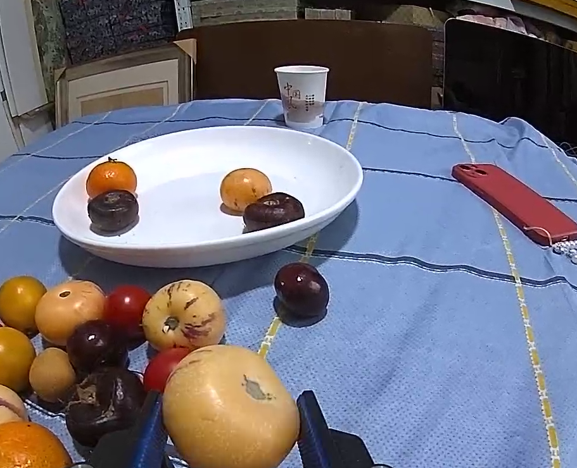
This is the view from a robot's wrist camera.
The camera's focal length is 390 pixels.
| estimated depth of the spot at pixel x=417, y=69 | 1181 mm. |
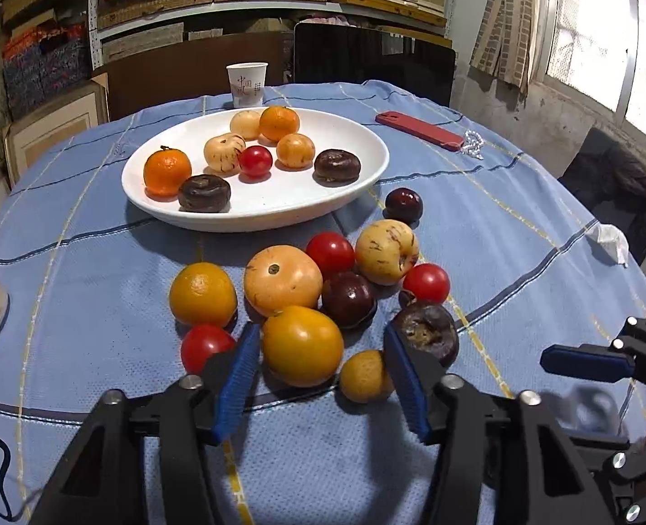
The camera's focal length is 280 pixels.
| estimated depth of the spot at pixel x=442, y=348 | 120 mm. |
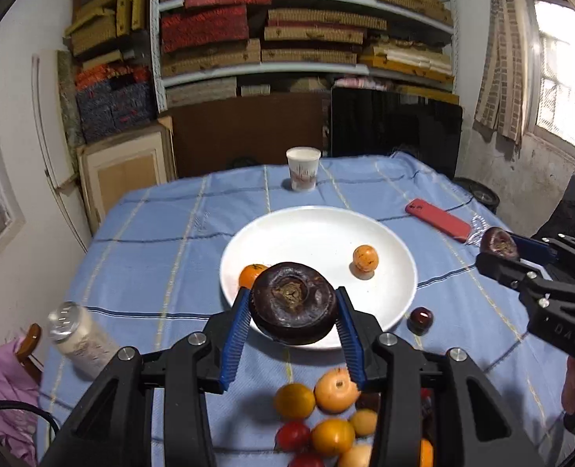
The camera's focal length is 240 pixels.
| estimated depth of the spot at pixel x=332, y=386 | 185 mm. |
